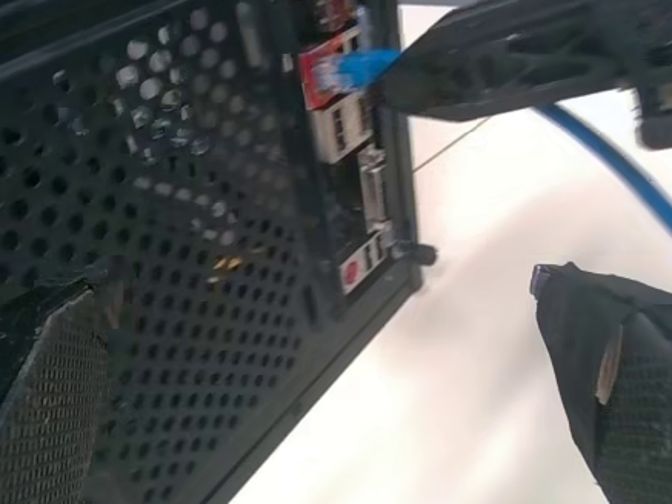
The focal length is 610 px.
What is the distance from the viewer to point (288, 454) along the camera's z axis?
0.767 ft

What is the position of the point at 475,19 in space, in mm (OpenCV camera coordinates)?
(36, -60, 157)

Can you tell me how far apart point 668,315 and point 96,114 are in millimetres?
120

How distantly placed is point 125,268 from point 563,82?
4.63 inches

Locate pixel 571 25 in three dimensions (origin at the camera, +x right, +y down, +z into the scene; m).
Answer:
(0.053, -0.051, 0.139)

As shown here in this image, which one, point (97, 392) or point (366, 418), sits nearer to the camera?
point (97, 392)

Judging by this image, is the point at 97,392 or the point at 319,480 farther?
the point at 319,480

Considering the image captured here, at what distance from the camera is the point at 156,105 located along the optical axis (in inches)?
5.89

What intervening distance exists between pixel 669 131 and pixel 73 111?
0.448 ft

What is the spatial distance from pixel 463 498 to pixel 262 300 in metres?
0.095

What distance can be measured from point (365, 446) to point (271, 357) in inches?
2.02

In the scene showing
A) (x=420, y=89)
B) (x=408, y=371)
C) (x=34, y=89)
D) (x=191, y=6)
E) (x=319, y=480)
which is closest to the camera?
(x=34, y=89)

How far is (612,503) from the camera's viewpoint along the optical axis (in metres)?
0.082

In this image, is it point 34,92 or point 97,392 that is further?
point 34,92

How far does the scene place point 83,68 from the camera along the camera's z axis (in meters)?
0.131

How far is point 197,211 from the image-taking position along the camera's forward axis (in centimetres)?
17.0

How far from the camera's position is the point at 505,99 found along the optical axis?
15.7cm

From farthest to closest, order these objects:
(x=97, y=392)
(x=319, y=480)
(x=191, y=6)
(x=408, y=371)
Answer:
1. (x=408, y=371)
2. (x=319, y=480)
3. (x=191, y=6)
4. (x=97, y=392)

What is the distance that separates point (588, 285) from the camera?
88 millimetres

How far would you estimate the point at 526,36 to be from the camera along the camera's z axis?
14.5 cm

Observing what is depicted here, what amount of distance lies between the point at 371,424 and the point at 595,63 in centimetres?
15.4

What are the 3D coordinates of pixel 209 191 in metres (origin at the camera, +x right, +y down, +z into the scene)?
(-0.036, -0.018, 0.172)

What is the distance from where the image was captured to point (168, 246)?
0.165 m
